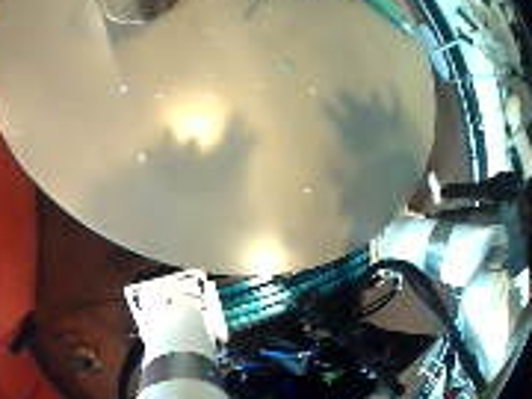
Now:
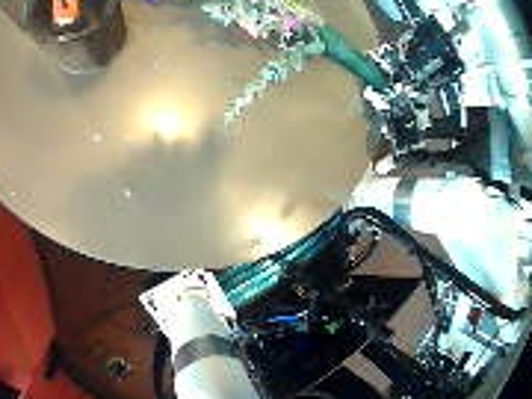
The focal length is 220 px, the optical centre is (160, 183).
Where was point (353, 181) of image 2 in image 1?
[385, 216]
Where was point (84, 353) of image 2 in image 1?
[55, 336]
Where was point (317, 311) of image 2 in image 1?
[319, 355]
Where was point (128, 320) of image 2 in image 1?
[109, 315]
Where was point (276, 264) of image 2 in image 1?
[287, 290]
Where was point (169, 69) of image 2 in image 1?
[219, 40]
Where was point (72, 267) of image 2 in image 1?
[68, 243]
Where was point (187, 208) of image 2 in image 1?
[206, 195]
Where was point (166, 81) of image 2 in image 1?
[213, 51]
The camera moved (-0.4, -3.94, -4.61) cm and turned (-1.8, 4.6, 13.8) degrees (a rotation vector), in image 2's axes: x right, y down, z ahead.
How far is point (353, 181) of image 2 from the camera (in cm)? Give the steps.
In image 1: (385, 216)
Lens distortion: too large to triangulate
Estimated depth ≈ 31.6 cm
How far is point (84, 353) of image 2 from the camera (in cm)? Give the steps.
In image 1: (55, 336)
Lens distortion: too large to triangulate
Estimated depth ≈ 102.6 cm
